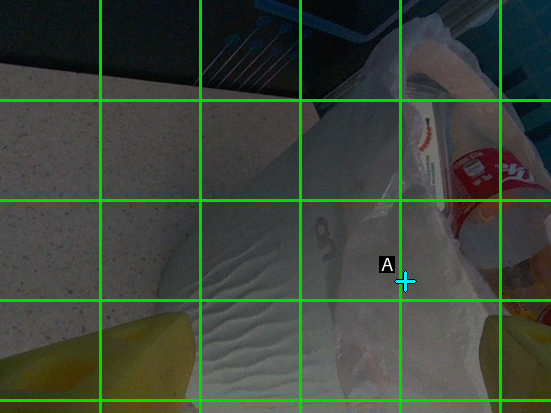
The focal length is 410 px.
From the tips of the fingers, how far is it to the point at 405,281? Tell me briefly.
Around 3.6 in, I'd say.
